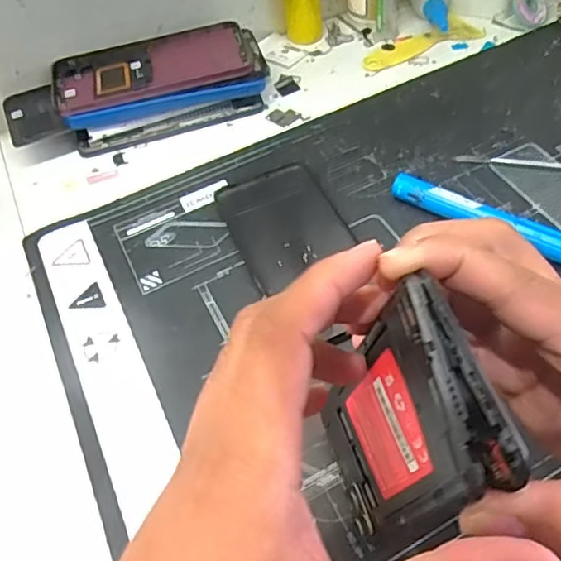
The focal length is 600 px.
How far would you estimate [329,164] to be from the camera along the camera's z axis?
474 mm

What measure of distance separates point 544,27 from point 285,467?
55.6 cm

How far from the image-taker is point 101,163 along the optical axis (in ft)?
1.69

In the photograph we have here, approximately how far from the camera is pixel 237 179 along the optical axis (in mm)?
475

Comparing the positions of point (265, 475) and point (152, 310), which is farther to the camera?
point (152, 310)

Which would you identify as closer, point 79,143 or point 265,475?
point 265,475

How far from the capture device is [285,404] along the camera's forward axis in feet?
0.59

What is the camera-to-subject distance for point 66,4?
1.676 ft

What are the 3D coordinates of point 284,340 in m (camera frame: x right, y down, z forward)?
(0.001, 0.018, 0.185)

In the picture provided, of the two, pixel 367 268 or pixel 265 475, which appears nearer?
pixel 265 475

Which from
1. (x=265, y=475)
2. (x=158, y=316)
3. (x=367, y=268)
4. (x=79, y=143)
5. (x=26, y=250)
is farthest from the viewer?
(x=79, y=143)

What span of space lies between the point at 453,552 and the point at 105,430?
0.817 ft

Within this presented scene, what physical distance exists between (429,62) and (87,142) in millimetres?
322

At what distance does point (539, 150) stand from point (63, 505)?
41.0cm

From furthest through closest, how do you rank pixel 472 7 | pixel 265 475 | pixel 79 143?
pixel 472 7 → pixel 79 143 → pixel 265 475

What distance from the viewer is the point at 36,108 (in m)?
0.53

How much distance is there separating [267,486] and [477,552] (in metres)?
0.06

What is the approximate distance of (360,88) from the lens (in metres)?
0.53

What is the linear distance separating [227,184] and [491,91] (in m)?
0.25

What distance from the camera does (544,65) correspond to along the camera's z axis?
0.52 meters

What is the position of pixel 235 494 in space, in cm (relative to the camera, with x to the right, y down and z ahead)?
(-1.2, 5.9, 17.0)

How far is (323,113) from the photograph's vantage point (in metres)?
0.52

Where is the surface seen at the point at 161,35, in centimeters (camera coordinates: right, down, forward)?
(-11.2, -23.1, 55.6)
